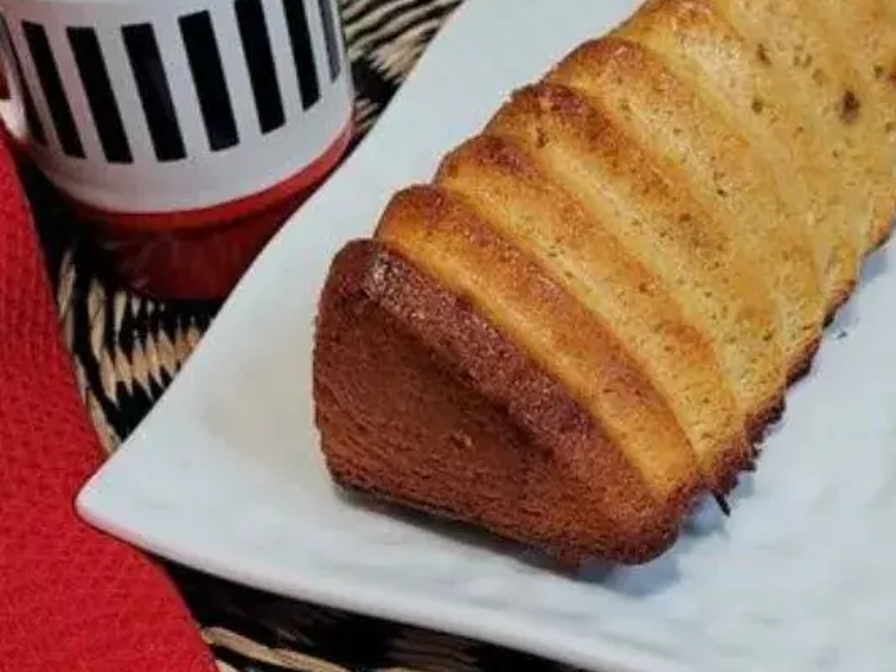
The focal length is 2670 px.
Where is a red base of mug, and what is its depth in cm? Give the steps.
Pixel: (204, 234)
Opposite edges: (117, 268), (349, 140)
Span in the image = √((349 - 117)² + (268 - 140)²) = 265 px
Actual span ≈ 7.0 cm
Depth = focal length · actual span / span in the image = 2670 · 7.0 / 265 = 70.5 cm
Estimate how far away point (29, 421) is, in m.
0.648
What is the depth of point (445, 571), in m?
0.602
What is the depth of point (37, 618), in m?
0.594
